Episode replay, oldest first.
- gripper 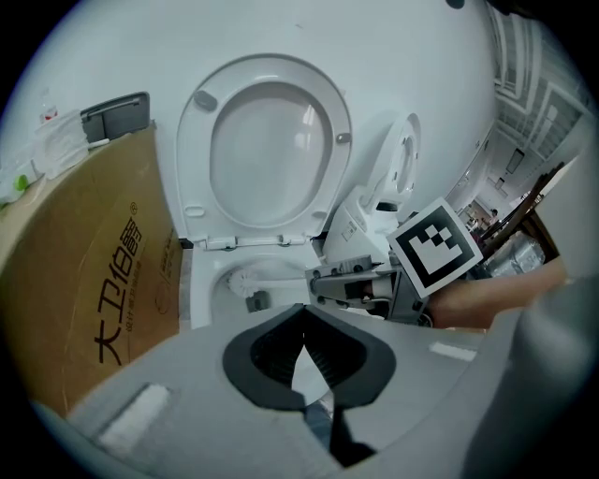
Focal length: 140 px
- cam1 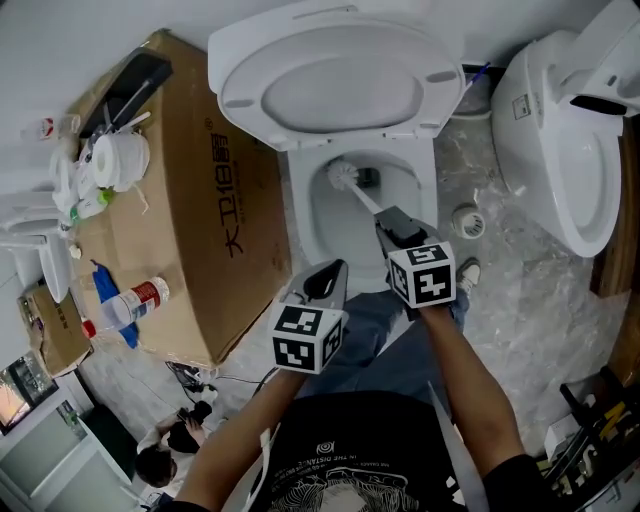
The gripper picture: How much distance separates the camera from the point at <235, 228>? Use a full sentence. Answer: In camera coordinates, the point at <235, 228> has a depth of 13in.
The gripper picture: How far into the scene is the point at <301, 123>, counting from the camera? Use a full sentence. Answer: The point at <301, 123> sits 9in from the camera.
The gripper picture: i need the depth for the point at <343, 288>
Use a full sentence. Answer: Relative to the camera, the point at <343, 288> sits at a depth of 7in.
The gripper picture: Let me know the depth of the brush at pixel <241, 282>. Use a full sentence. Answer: Measured from the camera, the brush at pixel <241, 282> is 16in away.
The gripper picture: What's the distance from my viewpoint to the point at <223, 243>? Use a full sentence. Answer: From where the picture was taken, the point at <223, 243> is about 13in away.
